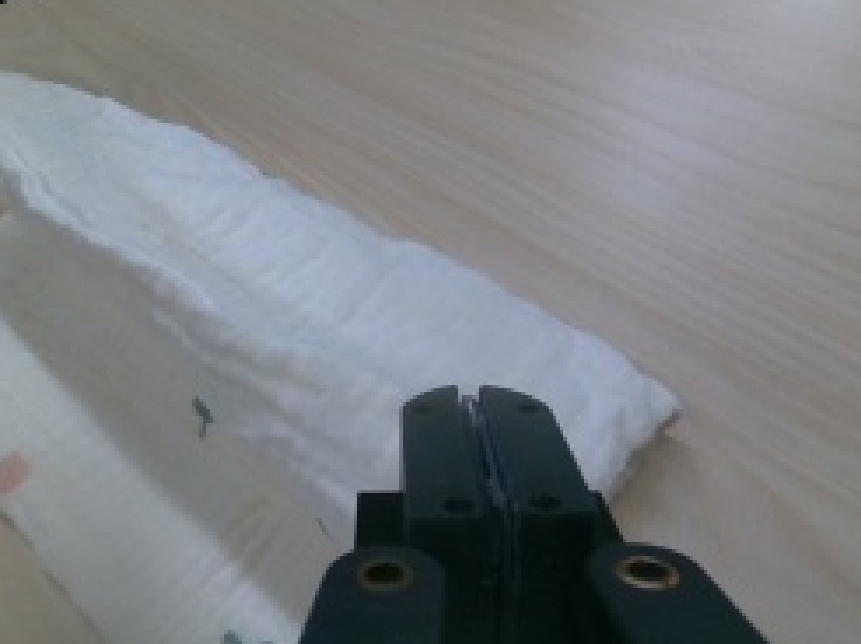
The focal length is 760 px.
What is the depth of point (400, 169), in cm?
29.6
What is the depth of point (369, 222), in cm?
27.8
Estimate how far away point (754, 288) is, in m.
0.224
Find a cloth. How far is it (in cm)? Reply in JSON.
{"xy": [169, 400], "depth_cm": 24.0}
